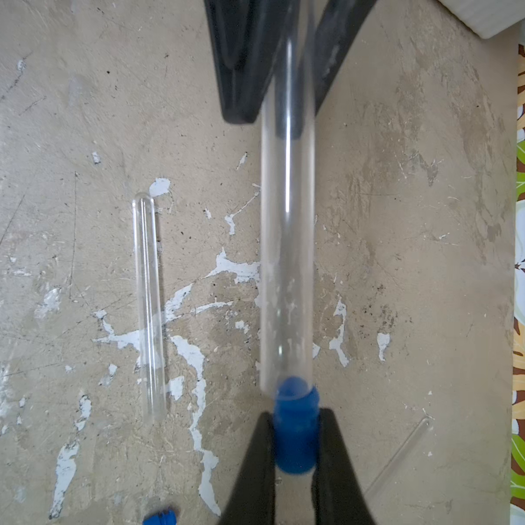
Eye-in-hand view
closer one? the blue stopper at [296, 405] / the tube at [141, 204] Answer: blue stopper
teleop here, will the blue stopper at [296, 405] fit between the pads at 2.3 cm open? (Y/N) Answer: Y
